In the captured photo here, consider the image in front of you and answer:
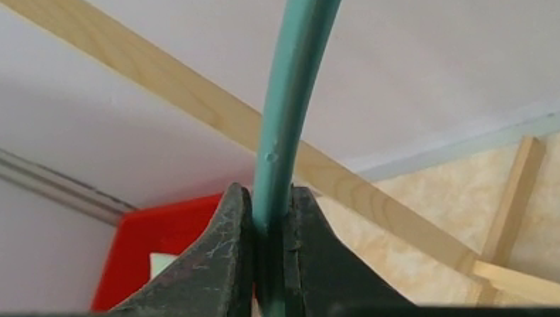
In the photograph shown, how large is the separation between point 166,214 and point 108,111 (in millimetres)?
195

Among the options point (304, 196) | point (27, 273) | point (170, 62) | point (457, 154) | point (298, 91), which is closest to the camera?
point (298, 91)

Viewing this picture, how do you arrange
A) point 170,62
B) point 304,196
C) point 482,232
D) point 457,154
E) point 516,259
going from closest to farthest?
point 304,196, point 170,62, point 516,259, point 482,232, point 457,154

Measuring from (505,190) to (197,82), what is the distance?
345mm

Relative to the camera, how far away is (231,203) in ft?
0.421

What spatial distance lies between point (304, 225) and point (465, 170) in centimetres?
55.5

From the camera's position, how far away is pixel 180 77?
1.138ft

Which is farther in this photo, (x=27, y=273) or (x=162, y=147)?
(x=27, y=273)

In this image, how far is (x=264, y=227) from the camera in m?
0.121

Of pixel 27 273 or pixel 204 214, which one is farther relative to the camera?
pixel 27 273

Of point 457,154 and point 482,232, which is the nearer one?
point 482,232

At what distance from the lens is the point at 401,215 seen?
0.470 metres

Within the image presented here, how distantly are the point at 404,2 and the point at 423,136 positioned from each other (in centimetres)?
21.0

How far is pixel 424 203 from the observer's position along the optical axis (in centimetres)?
65.6

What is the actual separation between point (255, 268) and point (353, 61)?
516 millimetres

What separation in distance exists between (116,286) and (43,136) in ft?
0.844

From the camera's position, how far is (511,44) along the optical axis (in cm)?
53.4

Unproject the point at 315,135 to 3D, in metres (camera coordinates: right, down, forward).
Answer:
(0.042, -0.029, 0.724)

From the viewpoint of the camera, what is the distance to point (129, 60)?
1.075 feet

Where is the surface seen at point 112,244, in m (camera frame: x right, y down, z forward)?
(-0.266, 0.135, 0.997)

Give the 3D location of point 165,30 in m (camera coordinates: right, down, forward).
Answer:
(-0.112, -0.126, 0.595)

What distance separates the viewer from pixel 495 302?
55.5 centimetres

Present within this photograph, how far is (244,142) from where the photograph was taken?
375 millimetres
